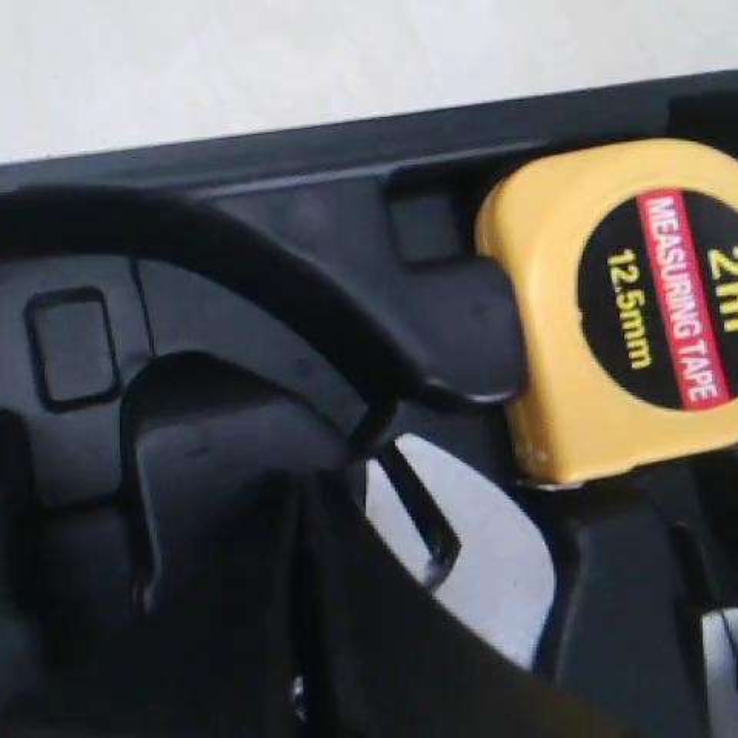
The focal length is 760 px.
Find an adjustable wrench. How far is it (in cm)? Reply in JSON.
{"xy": [483, 561], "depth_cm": 11.4}
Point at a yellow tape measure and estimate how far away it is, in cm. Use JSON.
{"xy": [637, 308], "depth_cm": 12.5}
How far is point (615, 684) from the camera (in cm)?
12.0
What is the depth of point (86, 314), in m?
0.13
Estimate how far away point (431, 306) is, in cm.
12.2
